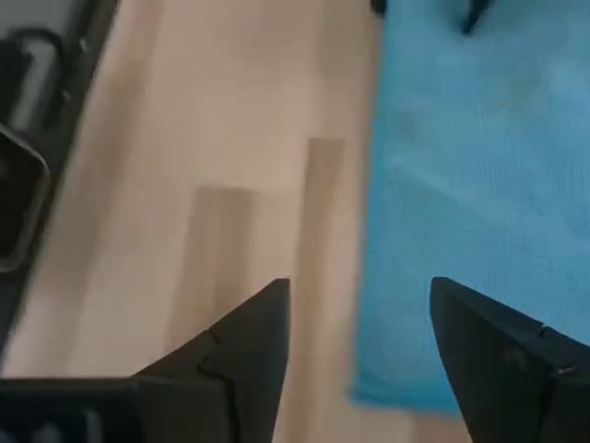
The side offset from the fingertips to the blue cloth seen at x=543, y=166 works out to 80 mm to the right.
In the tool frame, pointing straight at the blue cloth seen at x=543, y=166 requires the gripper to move up.
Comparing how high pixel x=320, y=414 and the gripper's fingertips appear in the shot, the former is lower.
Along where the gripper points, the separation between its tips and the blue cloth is 65 mm.
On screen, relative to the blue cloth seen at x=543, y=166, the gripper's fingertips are lower.
